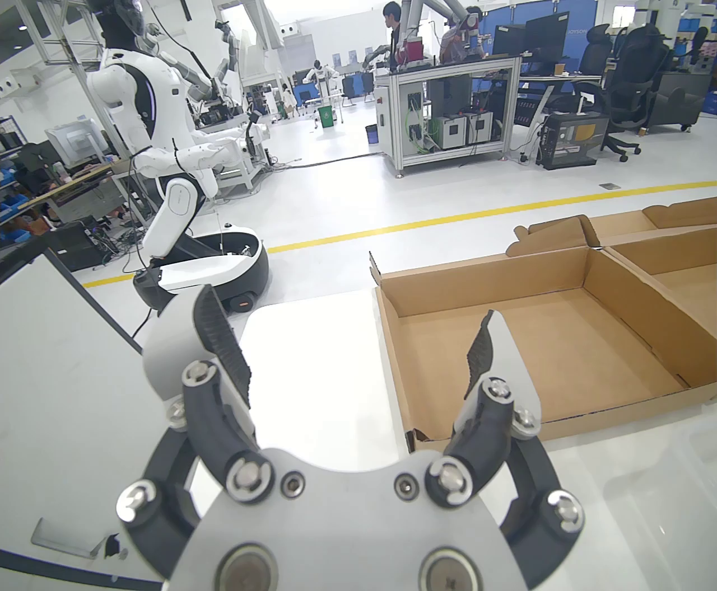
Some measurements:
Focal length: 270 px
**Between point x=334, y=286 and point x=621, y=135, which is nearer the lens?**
Point x=334, y=286, I think.

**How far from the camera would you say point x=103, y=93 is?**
Somewhere near 0.89 meters.

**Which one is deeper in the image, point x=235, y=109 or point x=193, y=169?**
Point x=235, y=109 is the farther one.

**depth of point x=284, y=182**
The depth is 3.44 meters.

